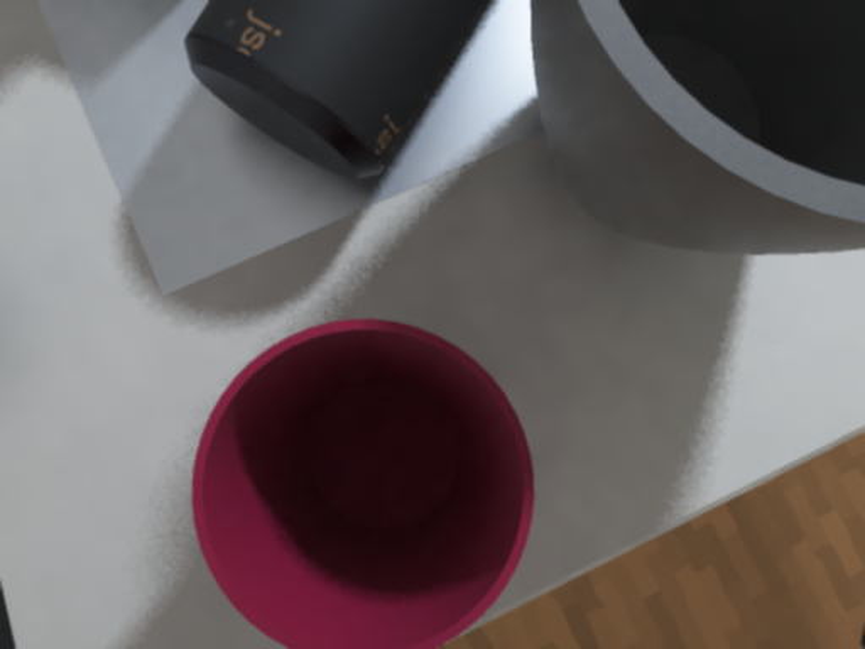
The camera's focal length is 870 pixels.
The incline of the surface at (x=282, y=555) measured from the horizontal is 84 deg.
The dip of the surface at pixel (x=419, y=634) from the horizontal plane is 85 deg.
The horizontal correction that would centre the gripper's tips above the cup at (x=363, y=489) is 1.5 cm.
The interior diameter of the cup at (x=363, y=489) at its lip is 5.3 cm.
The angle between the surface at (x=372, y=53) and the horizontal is 37 deg.
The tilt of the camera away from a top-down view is 4 deg.
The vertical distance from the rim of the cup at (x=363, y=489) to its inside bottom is 7.5 cm.
